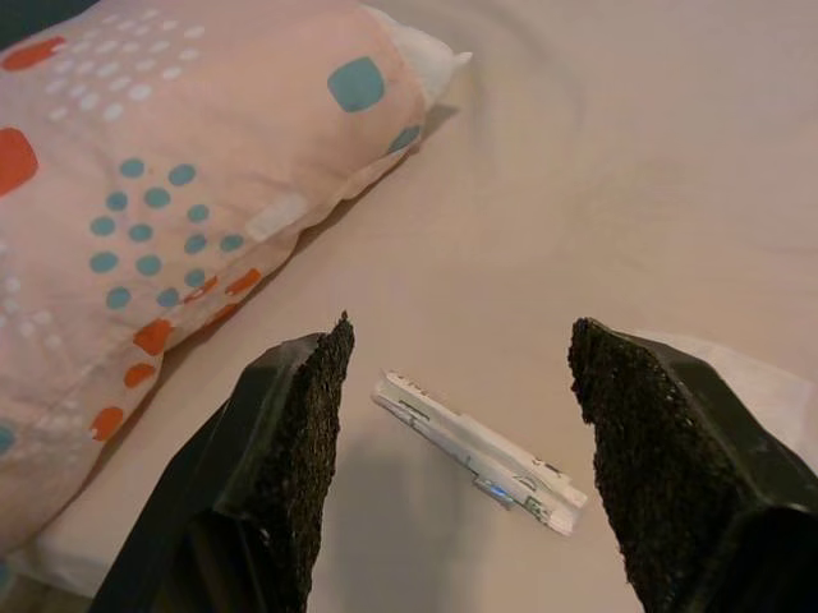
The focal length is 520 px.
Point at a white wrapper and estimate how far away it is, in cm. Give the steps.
Location: (481, 454)
Opposite edges: (373, 392), (579, 515)
Size in the image = √((579 − 373)² + (515 − 392)²) = 240 px
Real size ≈ 14.6 cm
Distance = focal length × real size / size in the image = 520 × 14.6 / 240 = 31.6 cm
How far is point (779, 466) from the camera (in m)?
0.062
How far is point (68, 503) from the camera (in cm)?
37.7
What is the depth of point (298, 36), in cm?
38.0
